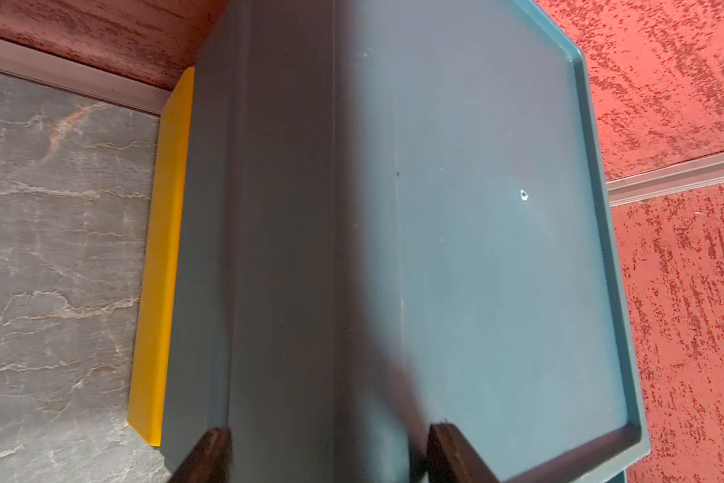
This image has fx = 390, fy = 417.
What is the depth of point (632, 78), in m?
0.34
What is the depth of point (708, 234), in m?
0.55
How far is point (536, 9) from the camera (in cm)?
18.8
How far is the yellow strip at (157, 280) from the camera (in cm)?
21.9
